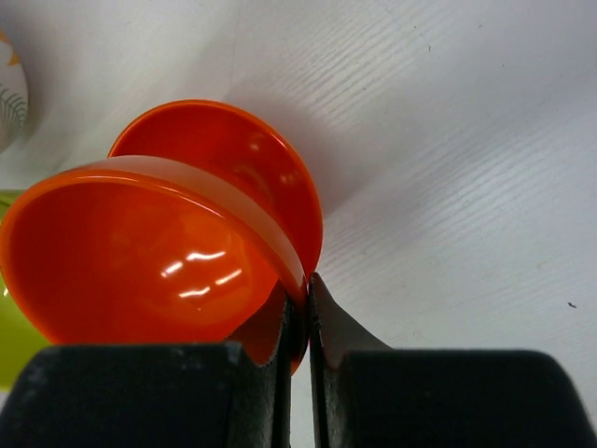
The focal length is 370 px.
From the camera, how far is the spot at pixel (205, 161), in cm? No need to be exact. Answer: Around 19 cm.
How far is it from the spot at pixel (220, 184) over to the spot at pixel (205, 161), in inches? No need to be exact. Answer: Around 3 in.
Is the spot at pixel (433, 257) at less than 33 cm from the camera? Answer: Yes.
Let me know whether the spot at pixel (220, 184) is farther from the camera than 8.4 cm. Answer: Yes.
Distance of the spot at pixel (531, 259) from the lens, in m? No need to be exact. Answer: Around 0.21 m.
